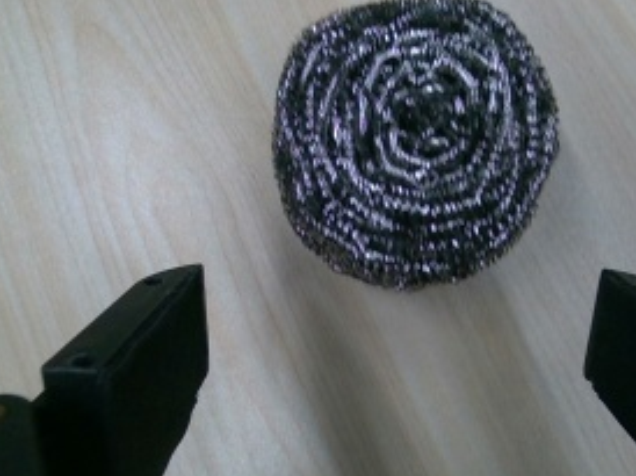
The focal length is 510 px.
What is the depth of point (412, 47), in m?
0.092
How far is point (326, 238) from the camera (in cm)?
9.8
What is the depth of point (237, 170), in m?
0.135
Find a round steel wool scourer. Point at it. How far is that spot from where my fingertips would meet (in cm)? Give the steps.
Where the fingertips would meet: at (387, 284), depth ≈ 11.2 cm
Round steel wool scourer: at (414, 126), depth ≈ 9.2 cm
Forward = object depth − fingertip depth = 9.2 − 11.2 = -2.0 cm
Right of the fingertips ≈ 0.3 cm
Down from the fingertips ≈ -3.0 cm
Straight-line distance = √(forward² + right² + down²) = √((-2.0)² + 0.3² + (-3.0)²) = 3.6 cm
